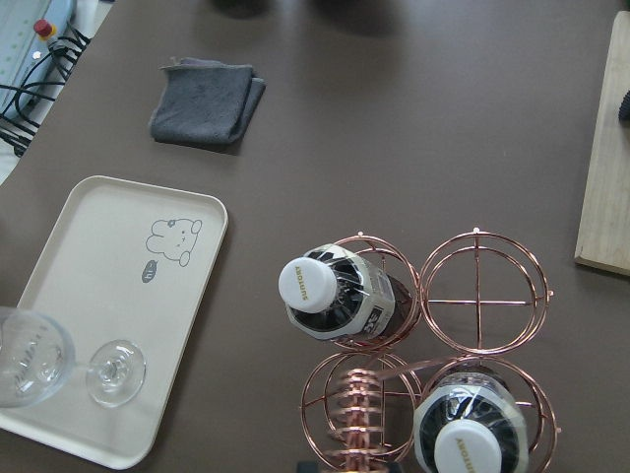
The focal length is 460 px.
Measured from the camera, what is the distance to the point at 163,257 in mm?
548

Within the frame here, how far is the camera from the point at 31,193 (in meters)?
0.60

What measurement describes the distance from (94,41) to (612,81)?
721 mm

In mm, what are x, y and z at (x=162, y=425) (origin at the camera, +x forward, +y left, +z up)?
(480, 160, -195)

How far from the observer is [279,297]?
20.23 inches

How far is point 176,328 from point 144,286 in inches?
2.69

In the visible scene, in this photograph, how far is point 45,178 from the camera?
2.005ft

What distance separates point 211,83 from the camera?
2.055 ft

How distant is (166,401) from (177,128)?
1.127 feet

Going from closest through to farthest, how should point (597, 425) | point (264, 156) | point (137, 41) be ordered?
point (597, 425), point (264, 156), point (137, 41)

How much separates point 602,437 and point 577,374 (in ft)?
0.19

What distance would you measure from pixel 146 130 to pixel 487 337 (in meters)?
0.50

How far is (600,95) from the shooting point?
554 millimetres

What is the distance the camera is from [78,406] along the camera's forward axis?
0.49 m

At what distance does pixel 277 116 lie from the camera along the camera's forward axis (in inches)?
23.71

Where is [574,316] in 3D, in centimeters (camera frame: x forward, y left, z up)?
(46.6, -26.4, -7.9)

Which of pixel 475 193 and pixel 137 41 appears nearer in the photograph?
pixel 475 193

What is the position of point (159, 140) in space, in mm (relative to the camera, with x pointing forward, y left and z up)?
(612, 208, 132)

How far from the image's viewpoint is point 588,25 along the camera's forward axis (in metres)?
0.59

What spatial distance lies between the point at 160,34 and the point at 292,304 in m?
0.57

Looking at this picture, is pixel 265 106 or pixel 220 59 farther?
pixel 220 59

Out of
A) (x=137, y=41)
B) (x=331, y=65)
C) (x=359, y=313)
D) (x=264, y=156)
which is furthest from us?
(x=137, y=41)
